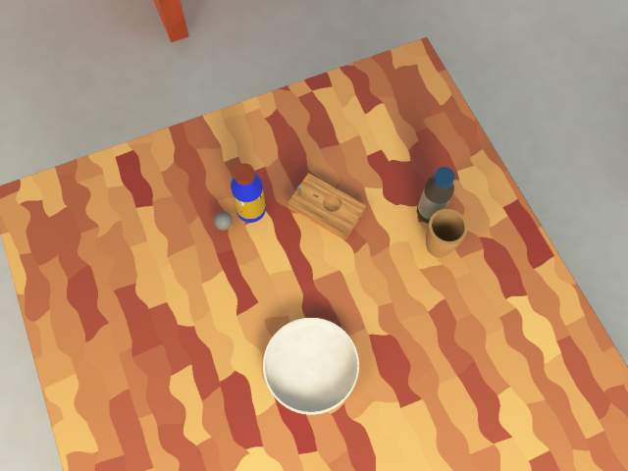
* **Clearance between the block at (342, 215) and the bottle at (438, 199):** 8.6 cm
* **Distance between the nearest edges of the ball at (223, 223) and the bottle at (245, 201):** 1.2 cm
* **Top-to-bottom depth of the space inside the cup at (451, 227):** 7.9 cm
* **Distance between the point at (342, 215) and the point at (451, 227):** 17.5 cm
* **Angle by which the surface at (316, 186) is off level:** 0 degrees
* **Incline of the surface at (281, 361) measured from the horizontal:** 0 degrees
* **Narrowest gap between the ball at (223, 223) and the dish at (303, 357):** 19.1 cm
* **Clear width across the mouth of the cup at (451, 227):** 5.0 cm
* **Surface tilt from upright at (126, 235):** 90 degrees
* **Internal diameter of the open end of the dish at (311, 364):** 13.6 cm
